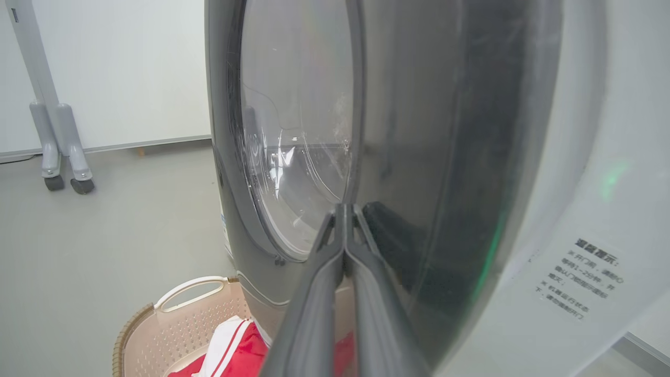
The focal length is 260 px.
1. Depth of the surface at (138, 223) minus depth of the surface at (135, 343) in centimeters? No need to be exact.
36 centimeters
2. Report the point-to-point distance between the surface at (105, 104) and the surface at (138, 223). (Unit: centimeters) No need to be exact.
41 centimeters
3. Is the surface at (103, 246) less than 100 centimeters from the camera?
yes
4. Camera-wise, the surface at (105, 104) or the surface at (92, 281), which is closer?
the surface at (92, 281)
5. depth of the surface at (90, 90)
(Unit: centimeters) No need to be exact.
73 centimeters
6. Need depth of the surface at (174, 31) from the camera. (Unit: centimeters) No need to be exact.
77 centimeters
7. Measure how far the surface at (103, 246) and the surface at (90, 90) are from each other. (Unit: centimeters) No need to be exact.
49 centimeters
